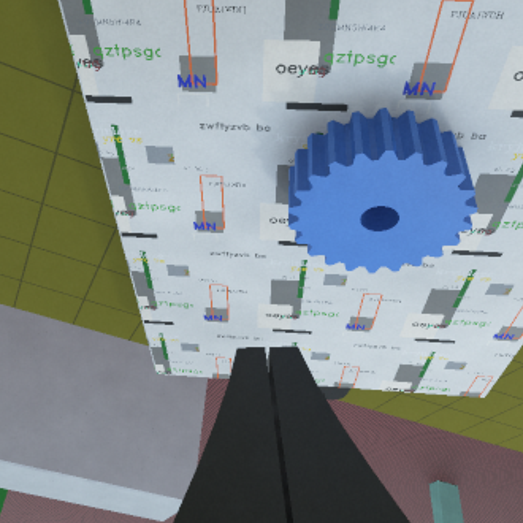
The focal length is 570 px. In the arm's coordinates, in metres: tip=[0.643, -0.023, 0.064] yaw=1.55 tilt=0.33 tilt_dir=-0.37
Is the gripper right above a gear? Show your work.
Gear: pixel (381, 176)
Spot straight below the gripper: (276, 160)
Offset right in the picture ≈ 0.028 m
Offset up in the picture ≈ 0.013 m (measured in the arm's xy plane; from this camera angle, the point appears below the landing spot)
Picture right, in the arm's axes = (cos(yaw), sin(yaw)) = (cos(1.55), sin(1.55)) = (0.021, 1.000)
Picture up, in the arm's axes = (-sin(yaw), cos(yaw)) = (-1.000, 0.021)
Move = offset right × picture right + offset up × picture up = 0.028 × (0.021, 1.000) + 0.013 × (-1.000, 0.021) = (-0.012, 0.028) m
Target = tip + move = (0.643, -0.023) + (-0.012, 0.028) = (0.631, 0.005) m
Distance to move = √((-0.012)² + 0.028²) = 0.030 m
Lined up (within 0.02 m)? 0.030 ≥ 0.02, so no
